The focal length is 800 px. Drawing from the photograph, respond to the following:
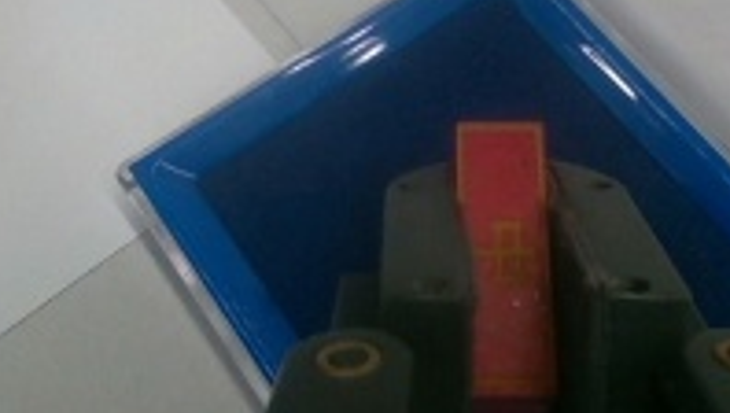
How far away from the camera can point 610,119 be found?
13.7cm

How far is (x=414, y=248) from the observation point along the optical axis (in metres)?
0.09

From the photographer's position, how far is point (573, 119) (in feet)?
0.45

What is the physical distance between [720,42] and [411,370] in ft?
0.40

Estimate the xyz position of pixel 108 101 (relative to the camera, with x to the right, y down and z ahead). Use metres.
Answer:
(-0.051, -0.021, 0.164)

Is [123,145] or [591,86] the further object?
[123,145]

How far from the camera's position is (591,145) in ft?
0.45

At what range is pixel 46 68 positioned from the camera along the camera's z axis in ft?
0.55

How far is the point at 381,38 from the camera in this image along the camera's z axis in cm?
14.5

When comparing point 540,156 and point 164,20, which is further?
point 164,20

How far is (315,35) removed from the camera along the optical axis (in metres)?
0.17

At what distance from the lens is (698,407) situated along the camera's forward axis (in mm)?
64

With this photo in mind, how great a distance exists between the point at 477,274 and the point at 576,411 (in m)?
0.02

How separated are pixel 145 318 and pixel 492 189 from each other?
77 millimetres

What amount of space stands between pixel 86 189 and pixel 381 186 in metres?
0.06

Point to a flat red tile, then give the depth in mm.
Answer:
(503, 259), 93 mm

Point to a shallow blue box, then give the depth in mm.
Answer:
(676, 141), 132 mm

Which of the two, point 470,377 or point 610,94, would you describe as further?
point 610,94

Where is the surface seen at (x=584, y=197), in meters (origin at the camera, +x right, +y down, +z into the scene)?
(0.026, -0.001, 0.094)
